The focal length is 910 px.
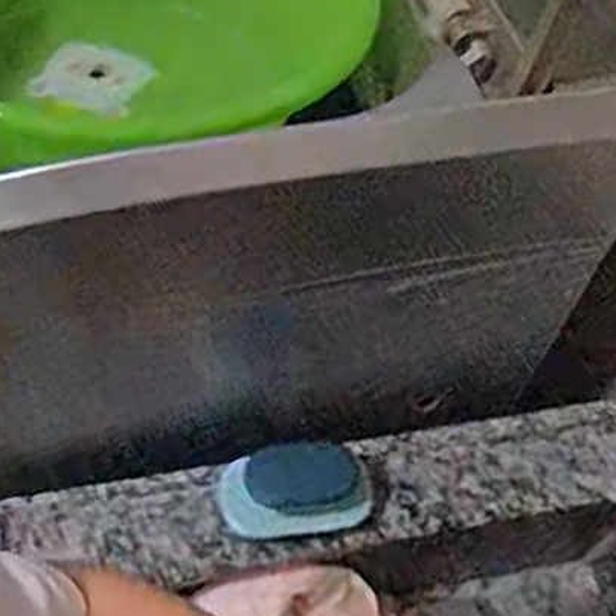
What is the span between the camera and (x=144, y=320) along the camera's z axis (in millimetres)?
601

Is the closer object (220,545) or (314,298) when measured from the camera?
(314,298)

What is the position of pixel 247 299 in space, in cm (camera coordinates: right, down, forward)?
(-4.1, -0.6, 61.0)

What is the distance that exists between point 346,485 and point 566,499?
0.626 feet

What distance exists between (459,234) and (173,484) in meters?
0.301

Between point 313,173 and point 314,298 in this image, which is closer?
point 313,173

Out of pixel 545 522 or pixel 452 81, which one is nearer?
pixel 452 81

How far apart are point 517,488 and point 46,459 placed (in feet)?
1.237

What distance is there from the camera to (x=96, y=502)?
2.312 feet

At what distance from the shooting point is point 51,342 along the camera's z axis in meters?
0.592

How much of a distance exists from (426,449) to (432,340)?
11.0 cm

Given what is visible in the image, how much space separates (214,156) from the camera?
0.495 m

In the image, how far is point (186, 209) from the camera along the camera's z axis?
51.5cm

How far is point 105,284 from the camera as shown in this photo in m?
0.557

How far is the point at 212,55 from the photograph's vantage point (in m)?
0.958

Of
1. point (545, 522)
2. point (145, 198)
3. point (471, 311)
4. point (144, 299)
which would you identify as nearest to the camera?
point (145, 198)

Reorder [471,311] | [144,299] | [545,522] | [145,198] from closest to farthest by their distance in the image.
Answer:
[145,198] < [144,299] < [471,311] < [545,522]

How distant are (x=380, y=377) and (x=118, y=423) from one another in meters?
0.205

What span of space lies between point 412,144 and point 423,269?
121mm

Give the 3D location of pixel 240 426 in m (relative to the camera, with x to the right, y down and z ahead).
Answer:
(-0.054, 0.092, 0.715)

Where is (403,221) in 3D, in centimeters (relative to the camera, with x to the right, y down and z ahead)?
(6.1, -5.5, 58.1)

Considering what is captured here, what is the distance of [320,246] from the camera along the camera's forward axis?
583mm

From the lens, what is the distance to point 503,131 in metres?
0.538
